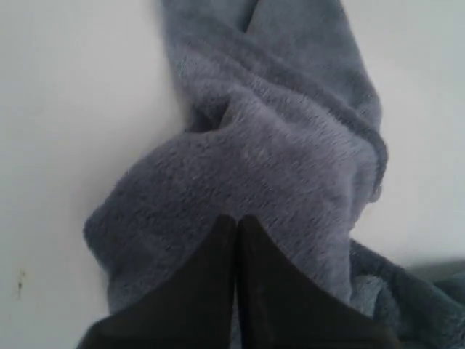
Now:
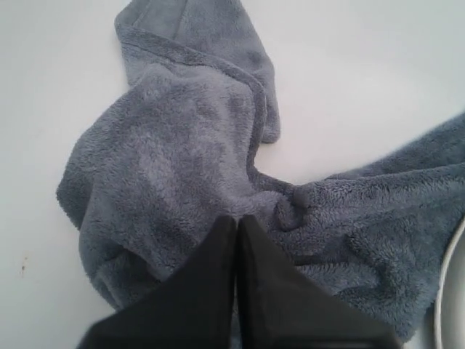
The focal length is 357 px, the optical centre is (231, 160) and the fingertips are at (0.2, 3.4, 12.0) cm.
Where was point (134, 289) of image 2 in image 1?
out of view
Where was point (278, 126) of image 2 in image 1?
[382, 186]
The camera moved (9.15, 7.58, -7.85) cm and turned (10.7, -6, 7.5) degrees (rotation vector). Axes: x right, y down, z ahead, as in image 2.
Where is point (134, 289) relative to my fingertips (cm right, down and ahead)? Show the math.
In image 1: out of view, so can't triangulate
Depth by eye ≈ 26.3 cm
Right of the camera = (x − centre x) × depth ÷ focal length = (134 − 231) × 26.3 ÷ 357 = -7.1 cm
Down from the camera = (y − centre y) × depth ÷ focal length = (289 − 160) × 26.3 ÷ 357 = 9.5 cm
From the fingertips = (right, down, depth) − fingertips = (-7.1, 9.5, 26.3) − (0.2, 3.4, 12.0) = (-7.3, 6.1, 14.3) cm
Would closing now pinch that exact spot? no
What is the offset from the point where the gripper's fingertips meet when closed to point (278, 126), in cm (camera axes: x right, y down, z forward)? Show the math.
In image 1: (382, 186)
Lens distortion: small
Corrected for the turn = (382, 186) rotated by (-10.7, 6, -7.5) degrees = (440, 233)
Parallax in x = 440 − 278 = 162 px
Pixels from centre = 440 − 231 = 209 px
Depth = (focal length × move right − pixels from centre × move ahead) ÷ parallax = (357 × 9.15 − 209 × (-7.85)) ÷ 162 = (3266.55 − (-1640.65)) ÷ 162 = 4907.2 ÷ 162 = 30.3 cm
Right of the camera = (x − centre x) × depth ÷ focal length = (278 − 231) × 30.3 ÷ 357 = 4.0 cm
Down from the camera = (y − centre y) × depth ÷ focal length = (126 − 160) × 30.3 ÷ 357 = -2.9 cm
From the fingertips = (right, down, depth) − fingertips = (4.0, -2.9, 30.3) − (0.2, 3.4, 12.0) = (3.8, -6.3, 18.3) cm
Would closing now pinch that exact spot? no
